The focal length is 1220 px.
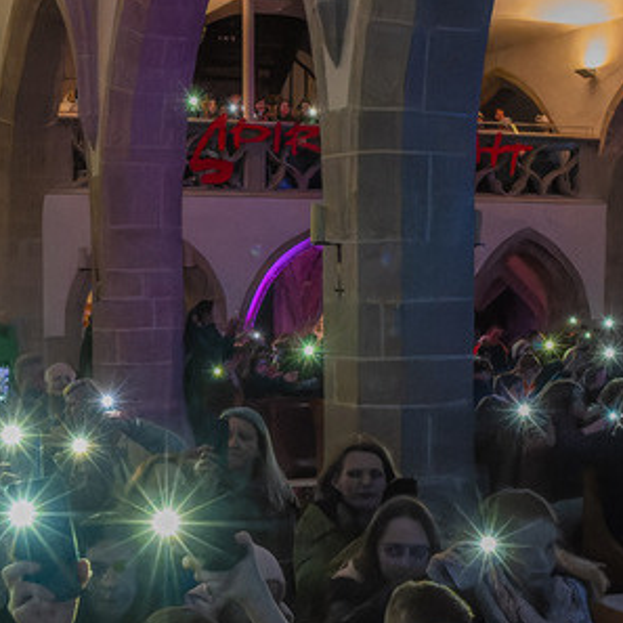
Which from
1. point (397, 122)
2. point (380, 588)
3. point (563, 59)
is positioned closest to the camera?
point (380, 588)

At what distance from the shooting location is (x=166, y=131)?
9.70m

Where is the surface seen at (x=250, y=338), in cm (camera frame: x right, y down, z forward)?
(-60, 27, 1203)

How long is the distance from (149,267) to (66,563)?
7811mm

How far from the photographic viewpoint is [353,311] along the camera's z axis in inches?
227

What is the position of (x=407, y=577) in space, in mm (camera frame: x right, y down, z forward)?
(266, 734, 3347)

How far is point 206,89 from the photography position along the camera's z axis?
735 inches

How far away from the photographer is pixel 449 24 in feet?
18.9

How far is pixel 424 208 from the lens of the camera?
18.9ft

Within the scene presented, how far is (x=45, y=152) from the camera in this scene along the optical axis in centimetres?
1338

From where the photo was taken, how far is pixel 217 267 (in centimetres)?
1408

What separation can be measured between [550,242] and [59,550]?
560 inches

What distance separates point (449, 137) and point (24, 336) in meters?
8.44

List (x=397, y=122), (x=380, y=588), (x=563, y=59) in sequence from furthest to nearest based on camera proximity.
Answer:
(x=563, y=59), (x=397, y=122), (x=380, y=588)

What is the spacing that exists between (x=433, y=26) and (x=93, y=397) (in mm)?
2456

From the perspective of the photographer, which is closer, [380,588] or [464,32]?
[380,588]

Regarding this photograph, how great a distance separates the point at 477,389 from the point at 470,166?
218 centimetres

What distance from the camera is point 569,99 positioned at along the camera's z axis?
1715 cm

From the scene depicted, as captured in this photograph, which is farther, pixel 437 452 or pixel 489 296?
pixel 489 296

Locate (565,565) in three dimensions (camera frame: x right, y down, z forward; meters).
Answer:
(0.71, 0.71, 3.43)

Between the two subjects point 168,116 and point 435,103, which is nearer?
point 435,103

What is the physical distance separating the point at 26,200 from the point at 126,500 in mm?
9836

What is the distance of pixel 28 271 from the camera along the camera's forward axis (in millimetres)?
13334
